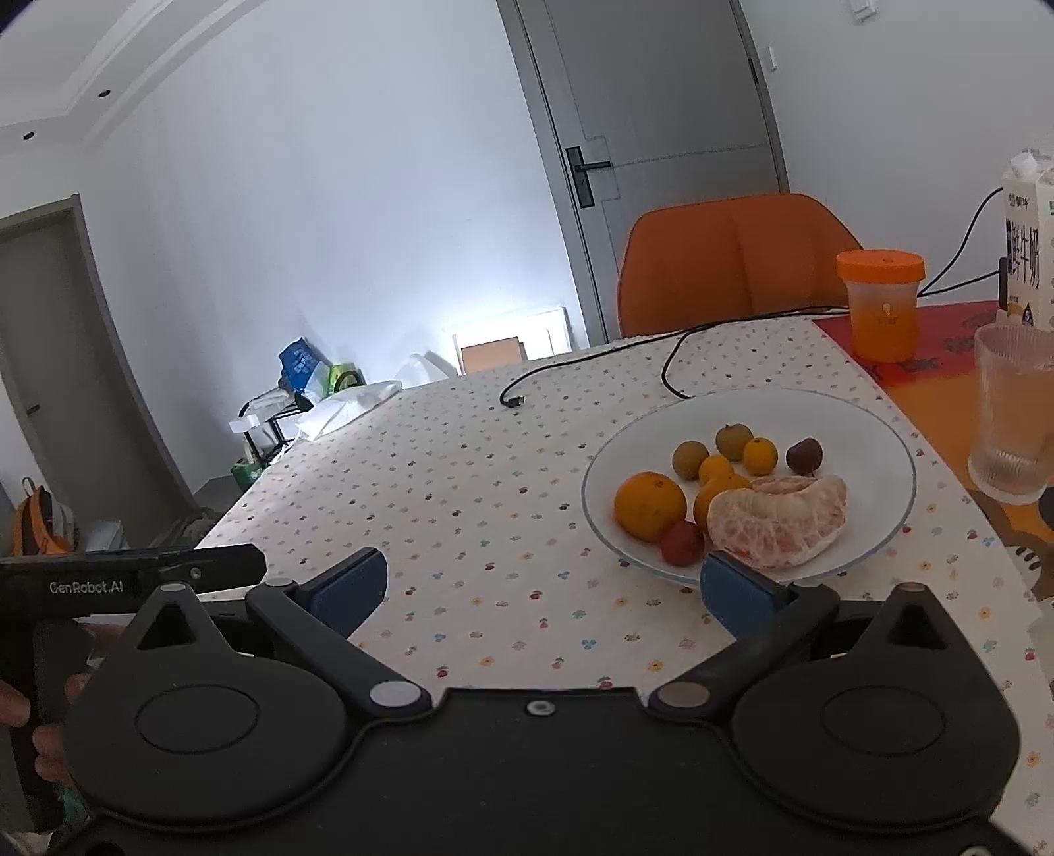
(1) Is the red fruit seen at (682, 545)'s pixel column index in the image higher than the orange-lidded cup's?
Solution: no
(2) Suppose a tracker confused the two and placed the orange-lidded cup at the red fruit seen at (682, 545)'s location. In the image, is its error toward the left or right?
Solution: left
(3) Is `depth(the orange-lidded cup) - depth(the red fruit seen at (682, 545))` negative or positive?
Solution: positive
